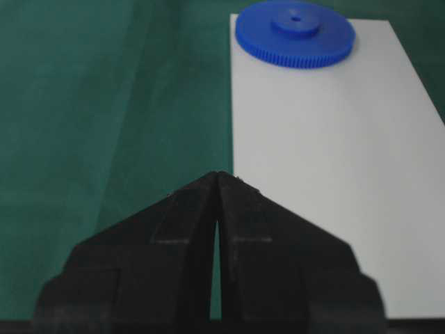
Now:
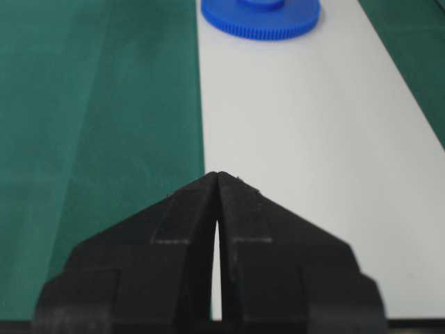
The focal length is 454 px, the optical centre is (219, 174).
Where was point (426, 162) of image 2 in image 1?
out of view
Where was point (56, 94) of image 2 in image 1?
[91, 116]
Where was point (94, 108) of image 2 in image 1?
[127, 131]
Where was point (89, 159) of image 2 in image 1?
[121, 182]
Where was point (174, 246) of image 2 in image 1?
on the gripper
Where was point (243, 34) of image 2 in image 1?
[277, 61]
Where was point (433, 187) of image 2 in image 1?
out of view
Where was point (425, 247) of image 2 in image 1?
out of view
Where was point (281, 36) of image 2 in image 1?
[314, 64]
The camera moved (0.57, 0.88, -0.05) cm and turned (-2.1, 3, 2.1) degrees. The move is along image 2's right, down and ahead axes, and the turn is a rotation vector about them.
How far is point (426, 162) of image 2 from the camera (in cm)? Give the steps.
Same point in image 1: out of view, so can't triangulate
Estimated depth ≈ 37.0 cm
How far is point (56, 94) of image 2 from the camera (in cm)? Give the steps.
Same point in image 1: (91, 116)
Lens distortion: small
Without the rotation = (91, 116) rotated by (2.1, -3, -2.1) degrees = (62, 103)
Disparity in y = 103 - 94 = 9 px, too small to triangulate
Estimated depth ≈ 41.9 cm
